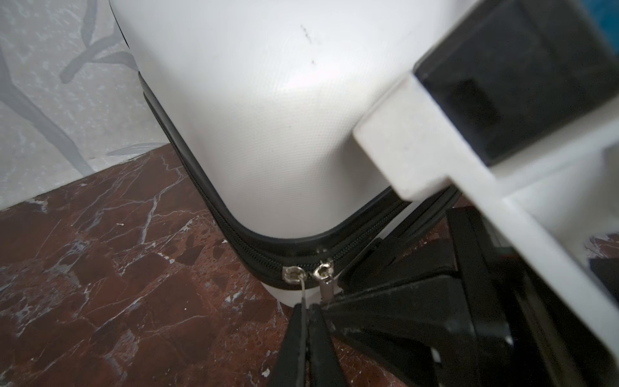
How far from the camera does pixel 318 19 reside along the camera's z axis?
0.07 metres

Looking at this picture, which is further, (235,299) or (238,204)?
(235,299)

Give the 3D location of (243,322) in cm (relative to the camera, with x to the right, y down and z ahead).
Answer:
(-6.2, 11.6, 20.6)

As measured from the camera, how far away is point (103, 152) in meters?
0.41

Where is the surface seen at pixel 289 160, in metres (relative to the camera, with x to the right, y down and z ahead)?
(-0.007, -0.012, 0.085)

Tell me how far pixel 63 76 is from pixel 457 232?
538mm

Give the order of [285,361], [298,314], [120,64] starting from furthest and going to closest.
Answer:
[120,64] > [298,314] > [285,361]

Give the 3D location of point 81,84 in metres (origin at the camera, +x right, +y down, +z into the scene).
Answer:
(-0.366, -0.164, 0.350)

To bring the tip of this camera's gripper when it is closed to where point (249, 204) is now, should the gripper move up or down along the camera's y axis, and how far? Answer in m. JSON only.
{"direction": "up", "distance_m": 0.046}

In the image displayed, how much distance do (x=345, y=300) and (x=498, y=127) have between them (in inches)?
3.94

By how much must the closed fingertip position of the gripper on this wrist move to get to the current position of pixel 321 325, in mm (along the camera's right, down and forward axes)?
(6, -7, -16)

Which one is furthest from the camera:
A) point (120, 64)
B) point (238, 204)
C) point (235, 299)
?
point (120, 64)

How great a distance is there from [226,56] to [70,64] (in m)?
0.45

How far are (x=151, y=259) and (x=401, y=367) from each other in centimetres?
27.8

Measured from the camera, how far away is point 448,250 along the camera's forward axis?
9.9 centimetres

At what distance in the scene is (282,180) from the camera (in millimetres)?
90

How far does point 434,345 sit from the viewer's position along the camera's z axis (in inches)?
3.18

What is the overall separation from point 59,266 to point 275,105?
36.2 cm

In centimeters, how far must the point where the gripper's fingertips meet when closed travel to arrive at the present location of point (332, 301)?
3.5

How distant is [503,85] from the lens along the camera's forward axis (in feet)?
0.15

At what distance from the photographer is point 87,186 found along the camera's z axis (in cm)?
35.8

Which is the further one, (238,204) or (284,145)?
(238,204)

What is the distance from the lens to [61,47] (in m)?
0.32

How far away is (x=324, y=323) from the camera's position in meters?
0.08

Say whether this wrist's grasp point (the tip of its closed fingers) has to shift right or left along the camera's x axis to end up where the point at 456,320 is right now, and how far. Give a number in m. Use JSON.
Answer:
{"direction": "right", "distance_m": 0.051}

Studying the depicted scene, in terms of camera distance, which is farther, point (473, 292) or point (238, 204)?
point (238, 204)

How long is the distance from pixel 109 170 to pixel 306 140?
18.33 inches
